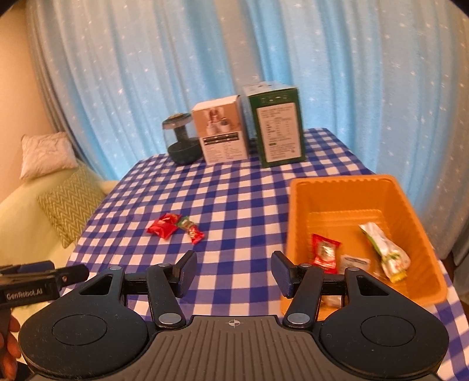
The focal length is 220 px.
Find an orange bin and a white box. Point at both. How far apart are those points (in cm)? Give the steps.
Orange bin: pixel (346, 188), depth: about 37.5 cm
White box: pixel (222, 134), depth: about 62.4 cm
Offset in the image plane: about 29.9 cm
Depth offset = 62.4 - 37.5 = 24.9 cm
Straight-line distance = sqrt(offset in the image plane^2 + depth offset^2) = sqrt(29.9^2 + 24.9^2) = 38.9 cm
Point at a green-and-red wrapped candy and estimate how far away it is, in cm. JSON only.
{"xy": [190, 229], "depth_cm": 42.8}
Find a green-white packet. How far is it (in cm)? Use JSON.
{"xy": [384, 249], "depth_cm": 27.2}
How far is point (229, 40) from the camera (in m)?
0.608
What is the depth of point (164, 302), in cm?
6.5
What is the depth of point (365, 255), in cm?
30.3
